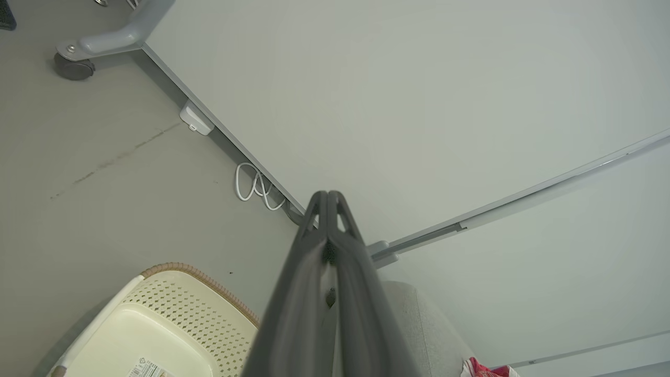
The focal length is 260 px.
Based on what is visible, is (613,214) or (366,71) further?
(613,214)

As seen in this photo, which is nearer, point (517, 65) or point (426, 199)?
point (517, 65)

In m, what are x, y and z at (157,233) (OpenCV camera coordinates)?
(-0.368, 0.112, 0.523)

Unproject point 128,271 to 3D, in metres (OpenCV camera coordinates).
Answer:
(-0.373, 0.165, 0.448)

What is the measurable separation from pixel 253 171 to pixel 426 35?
64.6 centimetres

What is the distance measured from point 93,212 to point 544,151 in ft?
3.447

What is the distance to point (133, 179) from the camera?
0.532 meters

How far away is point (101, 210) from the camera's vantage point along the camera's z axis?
456mm

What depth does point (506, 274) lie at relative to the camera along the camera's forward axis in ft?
3.143

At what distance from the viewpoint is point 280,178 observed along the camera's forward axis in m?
0.821

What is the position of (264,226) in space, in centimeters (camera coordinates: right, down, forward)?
(-21.9, 14.5, 79.7)

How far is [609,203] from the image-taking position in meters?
0.746

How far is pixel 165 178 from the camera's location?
0.592m

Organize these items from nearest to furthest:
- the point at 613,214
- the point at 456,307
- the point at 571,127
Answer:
1. the point at 571,127
2. the point at 613,214
3. the point at 456,307

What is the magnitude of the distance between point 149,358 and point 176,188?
0.350 m

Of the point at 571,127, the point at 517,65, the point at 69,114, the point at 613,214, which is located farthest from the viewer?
the point at 613,214

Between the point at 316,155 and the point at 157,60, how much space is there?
48.5 cm

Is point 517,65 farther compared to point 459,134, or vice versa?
point 459,134

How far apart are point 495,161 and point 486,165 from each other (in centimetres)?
2.6

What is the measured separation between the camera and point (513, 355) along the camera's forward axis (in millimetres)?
1271

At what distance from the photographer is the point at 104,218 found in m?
0.455

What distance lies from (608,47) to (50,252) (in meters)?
1.146

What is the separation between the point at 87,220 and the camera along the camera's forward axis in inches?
16.95
